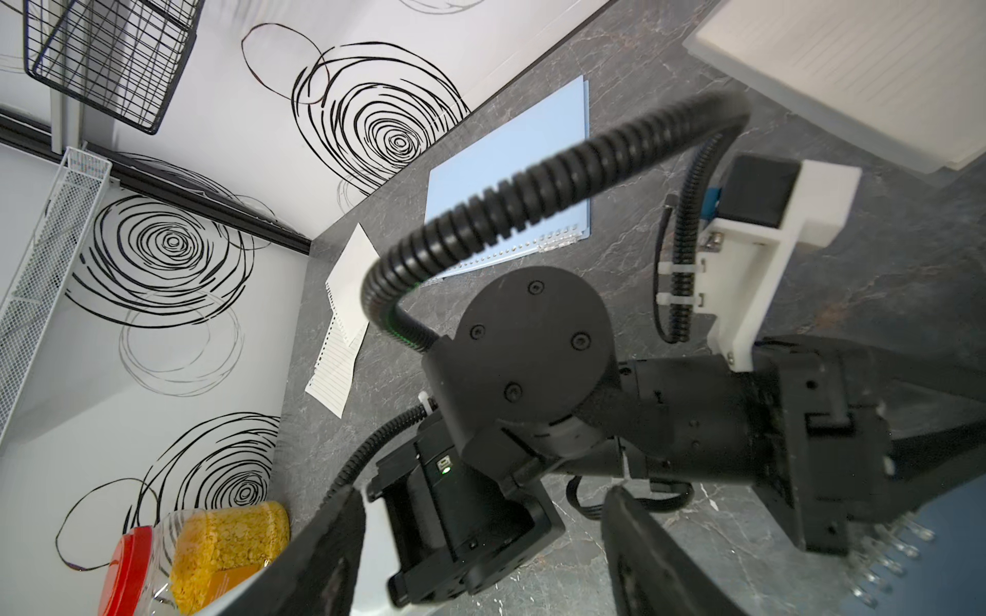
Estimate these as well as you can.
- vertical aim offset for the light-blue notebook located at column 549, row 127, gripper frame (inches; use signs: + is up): +3.3
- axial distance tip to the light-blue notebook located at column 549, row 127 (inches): 15.3
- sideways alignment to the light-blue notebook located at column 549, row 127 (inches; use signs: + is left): -3.0
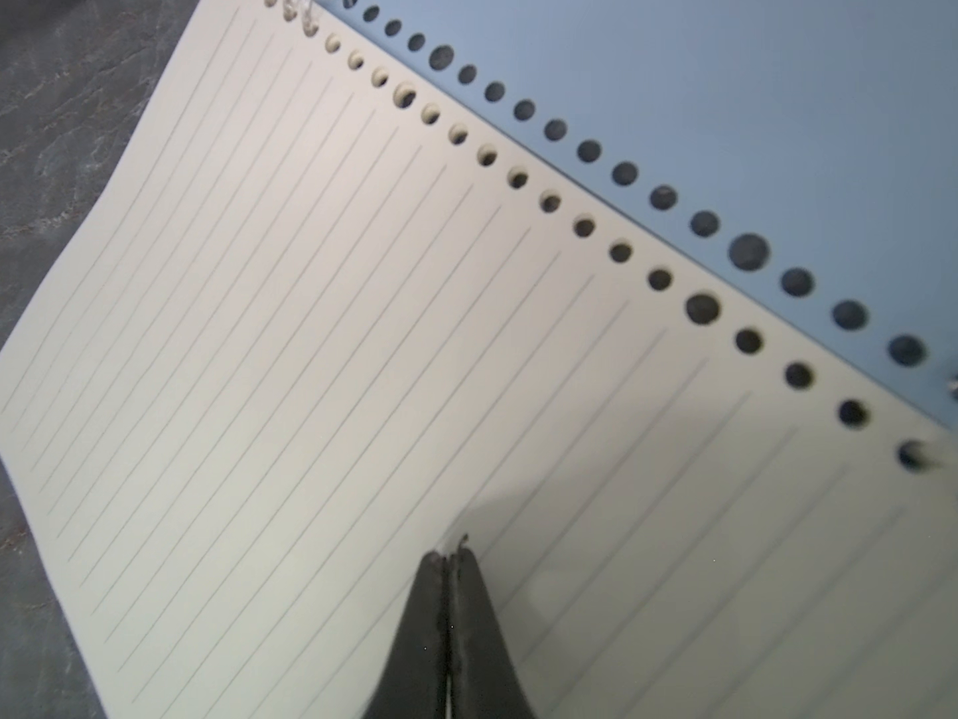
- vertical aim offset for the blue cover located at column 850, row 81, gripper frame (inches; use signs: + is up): +3.5
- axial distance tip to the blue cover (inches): 1.1
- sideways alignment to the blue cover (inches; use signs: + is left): -2.9
